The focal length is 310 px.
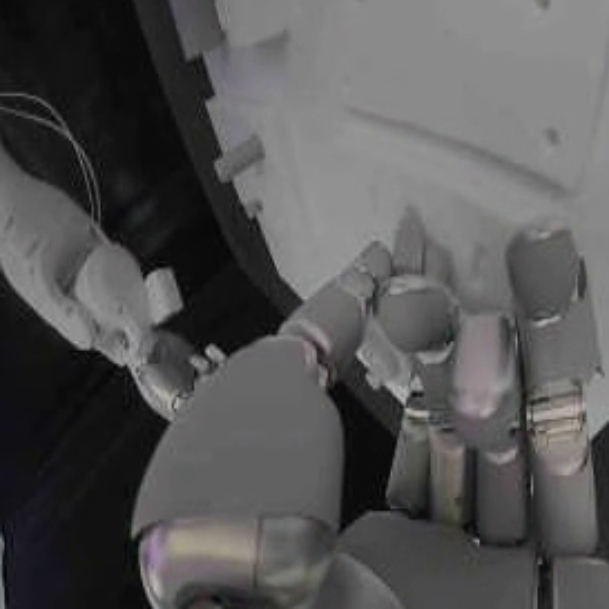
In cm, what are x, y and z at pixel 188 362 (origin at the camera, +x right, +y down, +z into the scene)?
(-15.2, 5.7, 38.5)

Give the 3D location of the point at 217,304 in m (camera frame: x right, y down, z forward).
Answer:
(-0.398, -0.004, 1.384)

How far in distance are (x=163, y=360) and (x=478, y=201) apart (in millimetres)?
370

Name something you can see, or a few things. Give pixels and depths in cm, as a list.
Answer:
- board [507,30]: 5.9 cm

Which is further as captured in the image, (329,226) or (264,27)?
(329,226)

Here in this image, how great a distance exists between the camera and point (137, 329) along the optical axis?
33.8 centimetres

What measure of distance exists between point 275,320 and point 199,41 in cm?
96.9

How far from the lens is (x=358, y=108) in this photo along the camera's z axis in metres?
0.127

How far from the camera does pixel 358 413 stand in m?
0.826

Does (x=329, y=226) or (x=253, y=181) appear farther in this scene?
(x=253, y=181)

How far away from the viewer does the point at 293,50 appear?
15.4 cm

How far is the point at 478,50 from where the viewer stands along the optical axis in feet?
0.226

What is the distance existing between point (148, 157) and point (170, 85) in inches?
21.45

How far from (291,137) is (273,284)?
1.085 ft

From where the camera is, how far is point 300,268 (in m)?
0.341

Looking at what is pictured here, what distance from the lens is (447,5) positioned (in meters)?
0.070

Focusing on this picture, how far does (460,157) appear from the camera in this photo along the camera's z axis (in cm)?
10.1

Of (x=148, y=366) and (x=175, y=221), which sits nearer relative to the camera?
(x=148, y=366)
